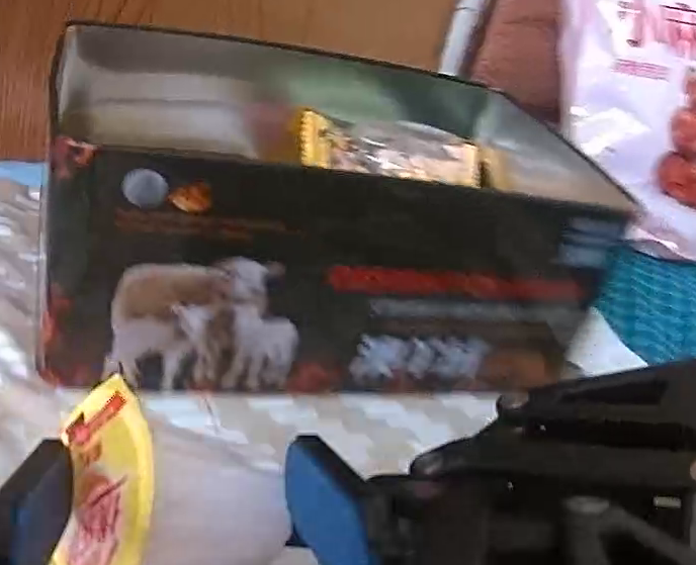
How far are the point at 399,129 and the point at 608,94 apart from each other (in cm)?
13.6

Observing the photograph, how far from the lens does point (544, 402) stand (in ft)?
0.56

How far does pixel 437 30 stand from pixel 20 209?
0.28 metres

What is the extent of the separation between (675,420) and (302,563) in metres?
0.11

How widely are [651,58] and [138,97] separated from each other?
281 millimetres

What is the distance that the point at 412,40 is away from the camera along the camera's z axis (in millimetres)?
445

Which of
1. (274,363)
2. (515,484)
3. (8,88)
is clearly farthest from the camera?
(8,88)

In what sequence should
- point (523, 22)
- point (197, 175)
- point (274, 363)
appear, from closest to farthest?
point (197, 175)
point (274, 363)
point (523, 22)

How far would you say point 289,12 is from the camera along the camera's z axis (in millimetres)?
400

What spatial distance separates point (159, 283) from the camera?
0.21 meters

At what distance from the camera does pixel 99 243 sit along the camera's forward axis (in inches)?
7.78

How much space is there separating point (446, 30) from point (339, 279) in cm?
27.9

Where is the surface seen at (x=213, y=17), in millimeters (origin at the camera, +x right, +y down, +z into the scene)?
(-68, -143, 384)

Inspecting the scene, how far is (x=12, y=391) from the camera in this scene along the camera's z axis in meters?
0.21

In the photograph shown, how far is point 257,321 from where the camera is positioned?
230 millimetres

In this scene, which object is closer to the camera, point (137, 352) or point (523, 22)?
point (137, 352)

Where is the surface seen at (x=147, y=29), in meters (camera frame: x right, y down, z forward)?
(-0.079, -0.104, 0.287)

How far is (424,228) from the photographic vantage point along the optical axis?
231 millimetres

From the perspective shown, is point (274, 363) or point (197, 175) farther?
point (274, 363)

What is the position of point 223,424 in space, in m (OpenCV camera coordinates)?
(-0.039, 0.045, 0.234)

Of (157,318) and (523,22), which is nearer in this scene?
(157,318)

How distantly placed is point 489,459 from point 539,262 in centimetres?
11.2

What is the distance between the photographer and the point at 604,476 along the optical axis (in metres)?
0.14
